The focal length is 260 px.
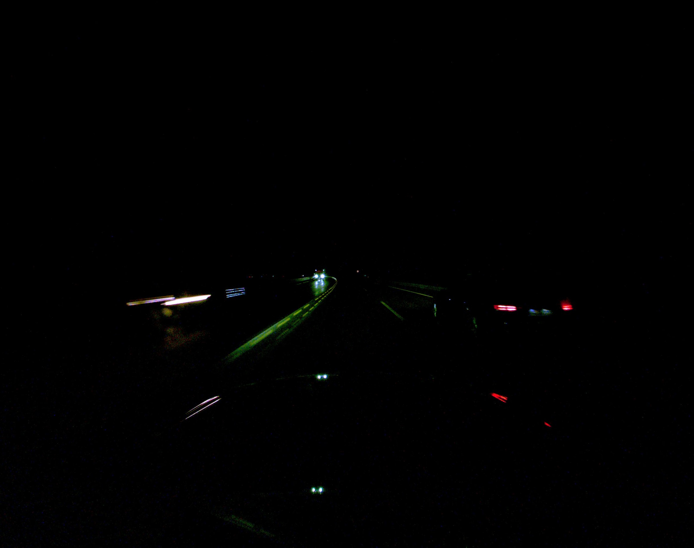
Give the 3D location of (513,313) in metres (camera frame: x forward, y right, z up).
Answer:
(4.64, 2.89, -0.73)

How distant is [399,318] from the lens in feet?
28.8

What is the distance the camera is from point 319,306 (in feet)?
41.9

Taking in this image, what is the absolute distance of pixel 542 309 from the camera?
14.0 feet

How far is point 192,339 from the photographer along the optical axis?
20.7 feet

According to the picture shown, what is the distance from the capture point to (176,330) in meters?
7.47

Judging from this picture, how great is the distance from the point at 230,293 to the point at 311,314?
4.30 meters

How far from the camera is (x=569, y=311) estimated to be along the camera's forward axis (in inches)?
164

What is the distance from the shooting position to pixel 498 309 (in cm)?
501

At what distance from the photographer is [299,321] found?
793 centimetres

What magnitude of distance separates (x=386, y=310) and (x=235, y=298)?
23.2 ft

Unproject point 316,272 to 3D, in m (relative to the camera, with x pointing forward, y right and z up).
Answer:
(75.06, -10.08, 0.04)

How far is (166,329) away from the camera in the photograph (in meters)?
7.61

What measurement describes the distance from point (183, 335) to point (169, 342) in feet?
2.13

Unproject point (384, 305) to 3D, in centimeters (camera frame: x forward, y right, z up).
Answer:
(1271, 160, -160)

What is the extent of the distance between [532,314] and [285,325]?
5101 millimetres
